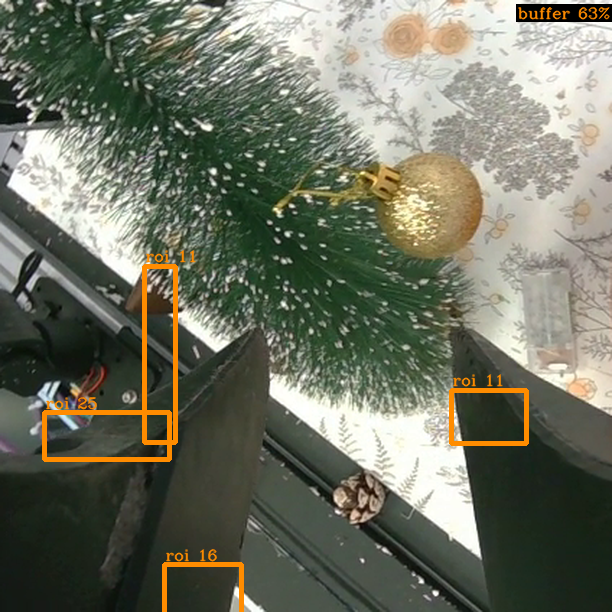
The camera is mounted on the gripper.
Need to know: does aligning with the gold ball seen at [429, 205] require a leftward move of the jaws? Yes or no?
No
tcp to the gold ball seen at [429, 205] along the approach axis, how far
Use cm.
Something like 5.7 cm.
